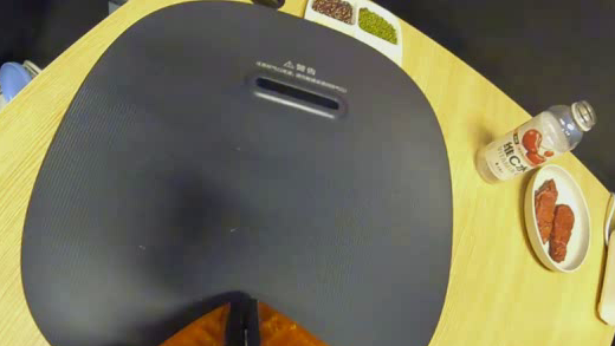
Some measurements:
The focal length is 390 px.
i need the depth for the spot at column 239, row 130
Roughly is fine. Say it as you would aloud. Seven inches.
What's the z-distance of the spot at column 394, row 307 from the camera? Roughly is fine. Say it as you would aloud. Seven inches.
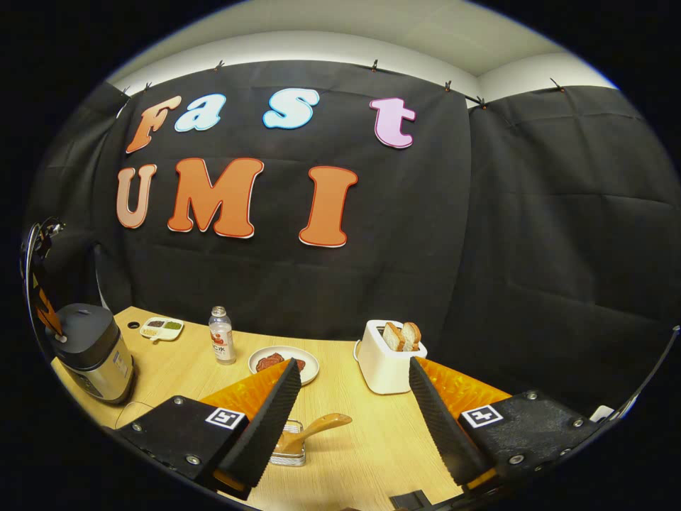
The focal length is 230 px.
i need the depth for the spot at column 338, row 105
Roughly is fine. Say it as you would aloud. Twenty-eight inches.
What's the z-distance of the wooden spoon seen at column 312, row 429 from the camera? Roughly is fine. Say it as you would aloud. Thirteen inches.
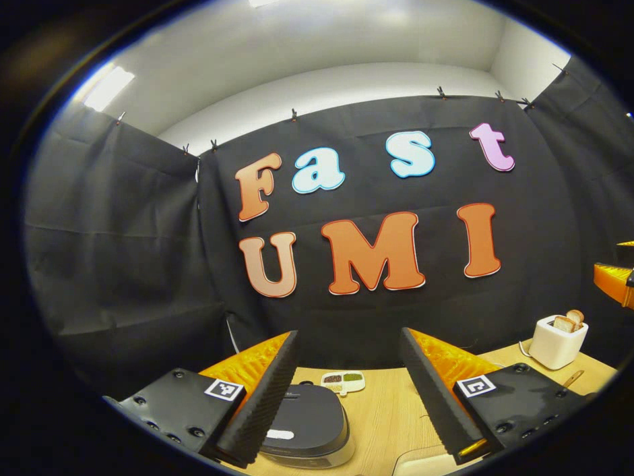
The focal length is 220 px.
i need the depth for the small divided dish seen at column 343, row 381
Roughly is fine. Say it as you would aloud. Twenty-four inches.
What's the z-distance of the spot at column 225, row 180 from the camera? Roughly is fine. Say it as you would aloud. Forty-three inches.
